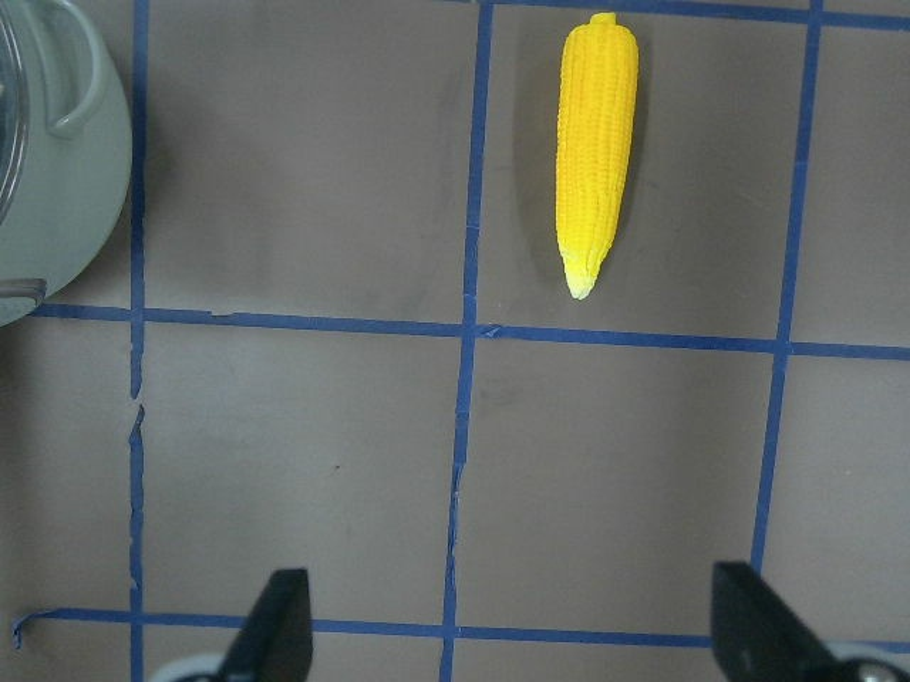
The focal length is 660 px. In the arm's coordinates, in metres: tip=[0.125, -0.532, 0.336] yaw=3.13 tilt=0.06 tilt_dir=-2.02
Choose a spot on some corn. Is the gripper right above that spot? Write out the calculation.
Corn: at (595, 149)
Spot straight below the gripper: (467, 396)
Error right in the image ≈ 0.085 m
Error up in the image ≈ 0.169 m
Image right, in the arm's axes = (cos(yaw), sin(yaw)) = (cos(3.13), sin(3.13)) = (-1.000, 0.012)
Image up, in the arm's axes = (-sin(yaw), cos(yaw)) = (-0.012, -1.000)
Move = error right × image right + error up × image up = 0.085 × (-1.000, 0.012) + 0.169 × (-0.012, -1.000) = (-0.087, -0.168) m
Target = tip + move = (0.125, -0.532) + (-0.087, -0.168) = (0.038, -0.700) m
Distance to move = √((-0.087)² + (-0.168)²) = 0.189 m
Lined up (within 0.02 m)? 0.189 ≥ 0.02, so no
